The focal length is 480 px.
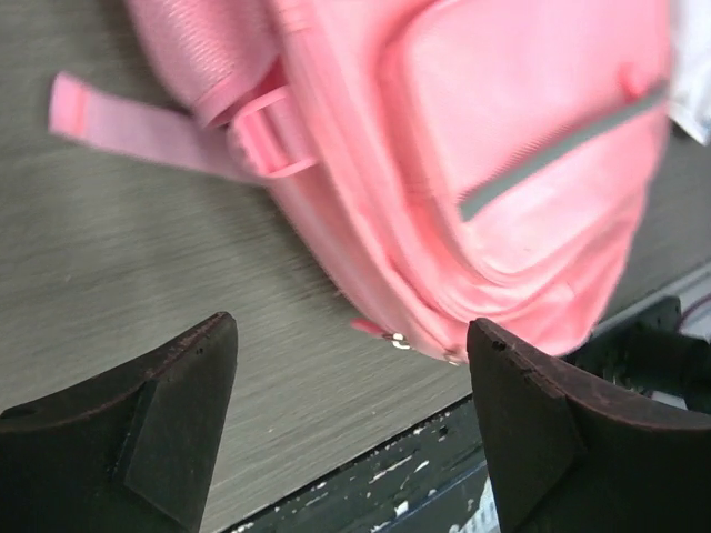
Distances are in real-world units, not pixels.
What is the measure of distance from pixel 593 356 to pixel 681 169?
0.24 metres

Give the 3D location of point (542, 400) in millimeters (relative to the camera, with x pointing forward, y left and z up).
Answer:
(88, -35, -25)

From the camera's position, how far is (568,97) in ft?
0.86

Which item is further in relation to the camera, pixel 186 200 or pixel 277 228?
pixel 277 228

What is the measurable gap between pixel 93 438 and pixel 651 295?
0.58 meters

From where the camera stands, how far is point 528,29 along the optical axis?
239mm

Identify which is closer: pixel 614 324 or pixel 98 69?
pixel 98 69

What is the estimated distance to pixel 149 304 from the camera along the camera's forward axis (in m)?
0.25

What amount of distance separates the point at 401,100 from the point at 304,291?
0.13 meters

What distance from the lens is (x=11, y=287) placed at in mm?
215

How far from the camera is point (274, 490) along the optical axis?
0.973 ft

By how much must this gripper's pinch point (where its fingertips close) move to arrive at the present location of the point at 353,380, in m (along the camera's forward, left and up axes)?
(0.171, -0.001, -0.057)

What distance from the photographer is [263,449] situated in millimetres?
290

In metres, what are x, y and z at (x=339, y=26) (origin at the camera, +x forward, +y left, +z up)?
(0.188, 0.006, 0.094)

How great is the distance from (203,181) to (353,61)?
10.8cm

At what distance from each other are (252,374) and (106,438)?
213 millimetres

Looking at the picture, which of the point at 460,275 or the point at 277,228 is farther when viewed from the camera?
the point at 277,228

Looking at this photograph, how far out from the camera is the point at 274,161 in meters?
0.20

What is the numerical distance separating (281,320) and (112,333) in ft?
0.30

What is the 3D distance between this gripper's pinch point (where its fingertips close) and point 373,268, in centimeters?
7.8

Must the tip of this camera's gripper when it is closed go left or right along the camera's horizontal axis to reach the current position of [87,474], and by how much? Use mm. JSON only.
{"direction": "left", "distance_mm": 37}

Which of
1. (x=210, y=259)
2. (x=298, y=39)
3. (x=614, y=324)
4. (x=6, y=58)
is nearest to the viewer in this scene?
(x=298, y=39)

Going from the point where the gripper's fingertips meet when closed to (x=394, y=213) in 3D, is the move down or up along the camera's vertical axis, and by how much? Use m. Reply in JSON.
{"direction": "up", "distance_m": 0.042}

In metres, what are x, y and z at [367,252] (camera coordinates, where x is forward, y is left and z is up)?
(0.219, -0.005, 0.006)

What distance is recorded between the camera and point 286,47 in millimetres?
183

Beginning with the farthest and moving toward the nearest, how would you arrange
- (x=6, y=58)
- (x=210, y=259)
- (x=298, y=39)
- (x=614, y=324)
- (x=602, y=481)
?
(x=614, y=324) > (x=210, y=259) > (x=6, y=58) > (x=298, y=39) > (x=602, y=481)

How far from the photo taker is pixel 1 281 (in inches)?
8.37
